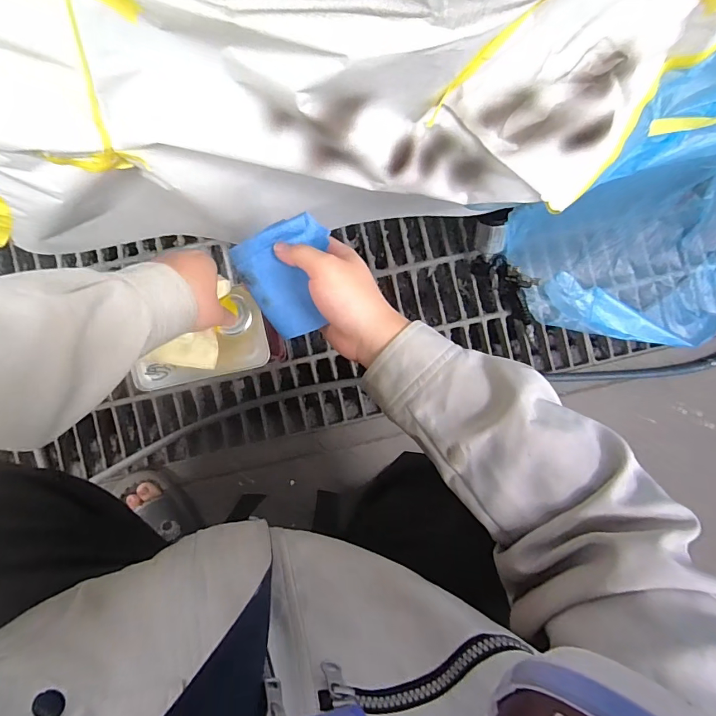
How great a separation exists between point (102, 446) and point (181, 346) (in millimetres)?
462

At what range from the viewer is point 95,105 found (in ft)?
0.962

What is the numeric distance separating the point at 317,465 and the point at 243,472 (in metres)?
0.134

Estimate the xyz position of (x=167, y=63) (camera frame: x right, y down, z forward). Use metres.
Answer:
(-0.130, -0.200, 0.282)

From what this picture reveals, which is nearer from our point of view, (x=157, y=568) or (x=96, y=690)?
(x=96, y=690)

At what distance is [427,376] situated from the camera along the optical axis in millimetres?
349

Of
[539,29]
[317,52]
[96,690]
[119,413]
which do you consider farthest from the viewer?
[119,413]

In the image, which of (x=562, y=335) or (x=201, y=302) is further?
(x=562, y=335)

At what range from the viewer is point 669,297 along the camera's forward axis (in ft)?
2.652

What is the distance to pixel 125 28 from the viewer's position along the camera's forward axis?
0.254 metres

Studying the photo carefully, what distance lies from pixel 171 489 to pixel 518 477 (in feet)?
2.071

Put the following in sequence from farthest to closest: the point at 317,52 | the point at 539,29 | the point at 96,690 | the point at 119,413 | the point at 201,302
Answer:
1. the point at 119,413
2. the point at 201,302
3. the point at 539,29
4. the point at 317,52
5. the point at 96,690

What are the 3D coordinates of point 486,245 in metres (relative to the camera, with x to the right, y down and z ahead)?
(0.213, -0.188, 0.719)

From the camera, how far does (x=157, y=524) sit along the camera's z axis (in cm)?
69.7

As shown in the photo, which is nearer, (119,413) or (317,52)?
(317,52)

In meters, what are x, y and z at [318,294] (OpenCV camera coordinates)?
(-0.035, -0.055, 0.370)

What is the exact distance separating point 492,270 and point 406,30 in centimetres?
54.6

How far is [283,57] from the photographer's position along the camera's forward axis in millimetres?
269

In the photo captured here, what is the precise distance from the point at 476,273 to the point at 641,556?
617mm

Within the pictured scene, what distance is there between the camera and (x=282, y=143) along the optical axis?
34.7 cm

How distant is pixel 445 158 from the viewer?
1.319 feet

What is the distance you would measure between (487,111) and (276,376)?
55.8 centimetres

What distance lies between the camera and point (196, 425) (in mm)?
770
